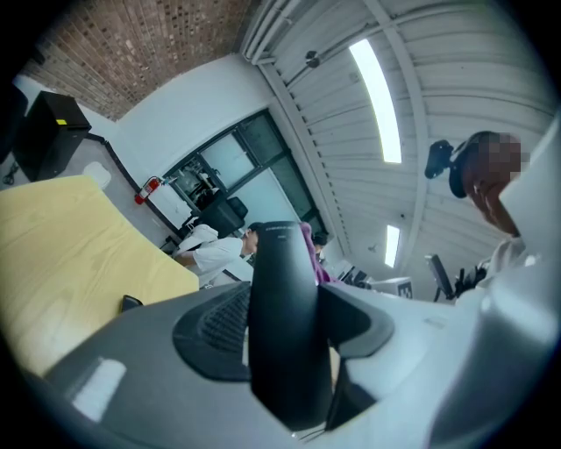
| pixel x=363, y=220 or pixel x=395, y=253 in front | Pixel x=395, y=253 |
| pixel x=269, y=136 vs pixel x=383, y=180 depth delta | 2.2 ft |
| pixel x=340, y=114/pixel x=352, y=198 farther from lens | Pixel x=352, y=198 |
| real distance pixel x=395, y=253 to pixel x=340, y=114 | 7.9 ft |
| pixel x=256, y=186 camera distance | 8.2 ft |
